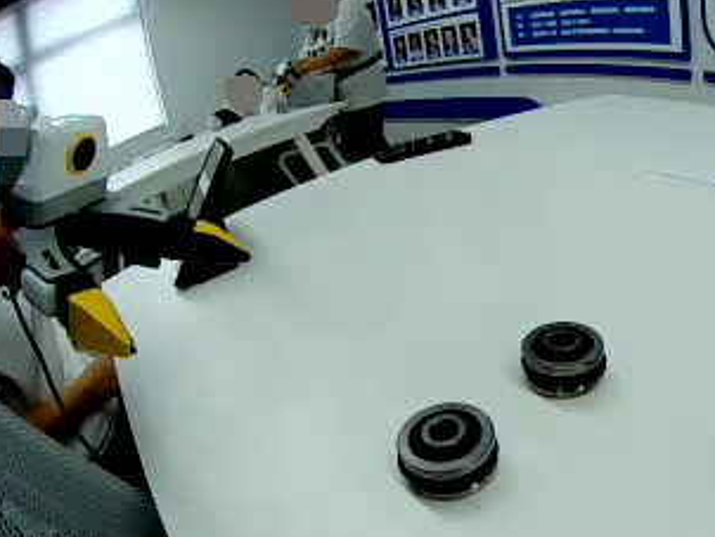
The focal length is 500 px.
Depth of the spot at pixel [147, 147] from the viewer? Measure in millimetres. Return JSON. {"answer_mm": 4100}
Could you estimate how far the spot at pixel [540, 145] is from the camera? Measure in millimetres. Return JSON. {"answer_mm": 690}
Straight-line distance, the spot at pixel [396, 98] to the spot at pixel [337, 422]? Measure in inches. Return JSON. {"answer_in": 147}
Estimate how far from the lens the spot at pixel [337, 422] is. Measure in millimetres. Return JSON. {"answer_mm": 249}
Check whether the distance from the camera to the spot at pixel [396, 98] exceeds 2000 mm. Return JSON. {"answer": true}
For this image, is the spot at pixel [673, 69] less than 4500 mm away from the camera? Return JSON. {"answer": true}
